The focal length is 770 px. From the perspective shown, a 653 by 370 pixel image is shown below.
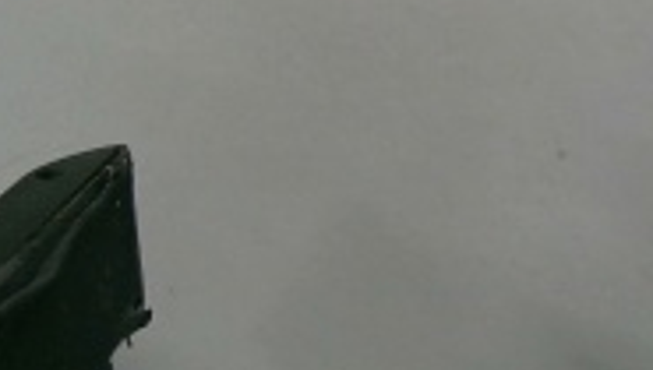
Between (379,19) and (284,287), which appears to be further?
(379,19)

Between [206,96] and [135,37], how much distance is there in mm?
22

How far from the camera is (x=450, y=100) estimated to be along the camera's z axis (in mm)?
149

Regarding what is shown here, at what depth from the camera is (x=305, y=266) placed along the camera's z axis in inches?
5.34

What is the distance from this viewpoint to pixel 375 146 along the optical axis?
0.476ft

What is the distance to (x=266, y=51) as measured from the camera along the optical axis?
0.16 metres

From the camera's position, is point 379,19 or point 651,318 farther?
point 379,19

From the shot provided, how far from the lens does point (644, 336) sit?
0.13 metres

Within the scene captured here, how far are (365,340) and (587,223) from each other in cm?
4.5

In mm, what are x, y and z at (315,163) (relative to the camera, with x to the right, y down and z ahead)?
(-2, -4, 144)

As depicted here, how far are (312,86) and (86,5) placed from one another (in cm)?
5.2

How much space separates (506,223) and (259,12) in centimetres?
6.8

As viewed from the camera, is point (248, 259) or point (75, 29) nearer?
point (248, 259)

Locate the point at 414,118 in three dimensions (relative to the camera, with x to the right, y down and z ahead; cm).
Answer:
(1.7, -1.3, 14.8)

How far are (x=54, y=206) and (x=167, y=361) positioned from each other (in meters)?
0.06

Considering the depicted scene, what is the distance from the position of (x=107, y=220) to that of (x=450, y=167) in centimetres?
7.3

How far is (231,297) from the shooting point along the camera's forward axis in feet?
0.44

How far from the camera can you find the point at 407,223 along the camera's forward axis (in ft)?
0.45

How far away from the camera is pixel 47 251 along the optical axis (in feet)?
0.25

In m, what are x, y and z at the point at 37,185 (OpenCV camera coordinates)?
(-0.032, 0.000, 0.087)

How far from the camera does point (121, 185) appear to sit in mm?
92
